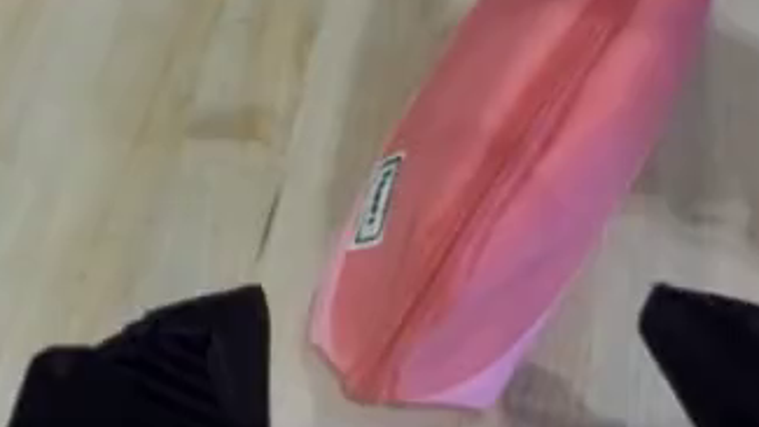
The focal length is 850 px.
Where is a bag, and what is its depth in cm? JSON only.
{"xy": [528, 124], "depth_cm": 27.5}
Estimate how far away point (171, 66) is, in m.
0.387
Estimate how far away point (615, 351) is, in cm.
33.4
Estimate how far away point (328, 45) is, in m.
0.388
